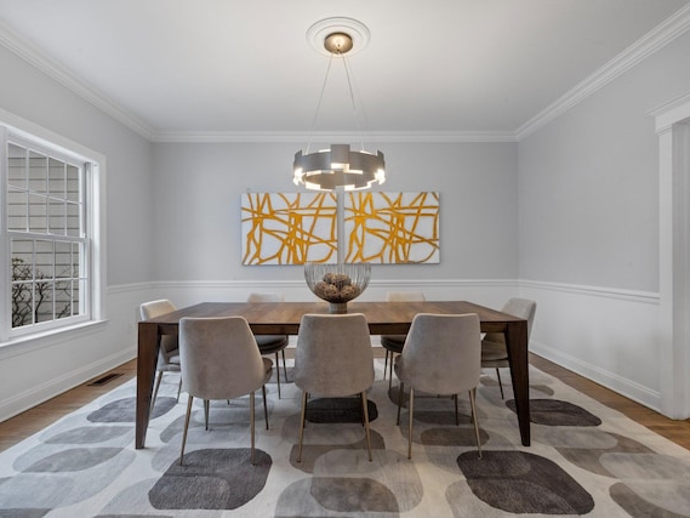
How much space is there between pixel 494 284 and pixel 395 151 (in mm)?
2066

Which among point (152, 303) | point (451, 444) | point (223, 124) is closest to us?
point (451, 444)

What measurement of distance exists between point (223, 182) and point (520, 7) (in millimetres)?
3446

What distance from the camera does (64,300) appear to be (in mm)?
3130

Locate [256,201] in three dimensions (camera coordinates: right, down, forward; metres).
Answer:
(-1.08, -0.70, 4.32)

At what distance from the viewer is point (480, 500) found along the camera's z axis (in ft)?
5.18

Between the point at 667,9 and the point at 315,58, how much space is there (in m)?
2.31

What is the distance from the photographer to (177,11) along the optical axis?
220cm

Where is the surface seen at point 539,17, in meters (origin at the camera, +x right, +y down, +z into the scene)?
(1.25, -1.56, 2.29)

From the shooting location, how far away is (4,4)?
2.13 metres

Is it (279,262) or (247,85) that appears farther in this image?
(279,262)

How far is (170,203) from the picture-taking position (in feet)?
14.3

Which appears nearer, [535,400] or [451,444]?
[451,444]

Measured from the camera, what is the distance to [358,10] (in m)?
2.20

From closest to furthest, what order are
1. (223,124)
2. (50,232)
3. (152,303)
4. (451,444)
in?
1. (451,444)
2. (152,303)
3. (50,232)
4. (223,124)

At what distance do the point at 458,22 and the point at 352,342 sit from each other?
2173 millimetres

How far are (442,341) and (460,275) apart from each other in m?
2.73

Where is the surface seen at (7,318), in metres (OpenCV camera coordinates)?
(-2.38, 0.42, 2.49)

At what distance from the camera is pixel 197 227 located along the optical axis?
4381 mm

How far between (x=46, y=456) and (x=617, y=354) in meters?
4.00

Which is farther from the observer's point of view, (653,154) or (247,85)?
(247,85)

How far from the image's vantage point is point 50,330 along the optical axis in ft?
9.46

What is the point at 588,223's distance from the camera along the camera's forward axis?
10.6 ft
